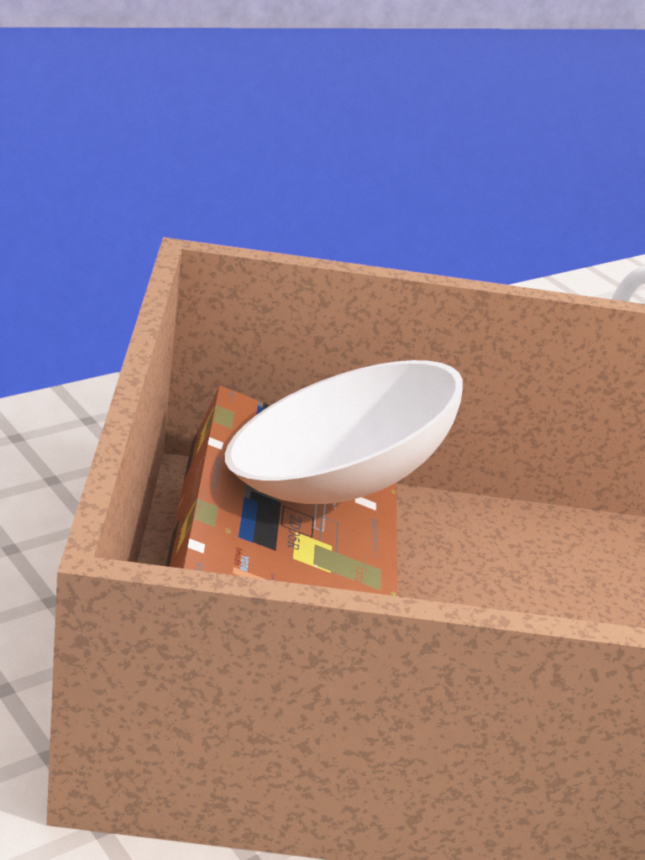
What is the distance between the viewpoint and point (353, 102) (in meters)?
3.46

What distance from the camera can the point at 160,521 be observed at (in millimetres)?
685

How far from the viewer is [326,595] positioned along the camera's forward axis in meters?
0.47

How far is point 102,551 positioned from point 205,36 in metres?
3.42

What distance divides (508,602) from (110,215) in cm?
218.1

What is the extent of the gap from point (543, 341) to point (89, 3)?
3.20 metres

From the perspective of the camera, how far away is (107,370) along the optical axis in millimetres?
2250

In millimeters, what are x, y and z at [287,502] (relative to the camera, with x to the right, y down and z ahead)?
(-15, 32, 626)

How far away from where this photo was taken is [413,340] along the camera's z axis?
2.277 feet

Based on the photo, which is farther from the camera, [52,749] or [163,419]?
[163,419]

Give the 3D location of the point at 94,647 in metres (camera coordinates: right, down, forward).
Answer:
(-0.077, 0.073, 0.478)

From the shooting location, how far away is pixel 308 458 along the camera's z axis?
65.0 cm

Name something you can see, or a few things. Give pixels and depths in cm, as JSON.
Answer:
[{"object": "bowl", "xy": [348, 432], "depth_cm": 65.8}]

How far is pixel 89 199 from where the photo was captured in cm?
278.2

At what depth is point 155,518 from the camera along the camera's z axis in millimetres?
687

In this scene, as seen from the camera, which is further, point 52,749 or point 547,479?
point 547,479

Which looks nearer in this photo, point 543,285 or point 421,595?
point 421,595

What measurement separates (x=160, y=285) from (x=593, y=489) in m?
0.25
